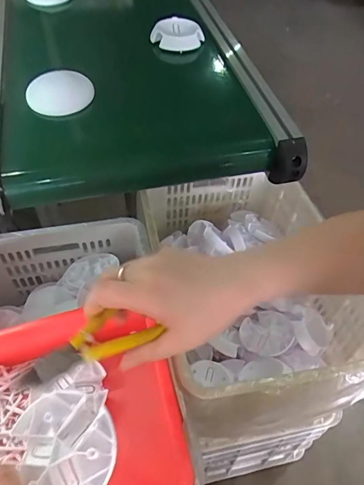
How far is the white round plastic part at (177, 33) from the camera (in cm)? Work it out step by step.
Edges: (152, 29), (204, 40)
Actual size: about 10.6 cm
Apparent size = sqrt((204 - 152)^2 + (40 - 29)^2) = 53 px
Focal length: about 370 px
Distance = focal length * actual size / apparent size = 370 * 10.6 / 53 = 74.0 cm
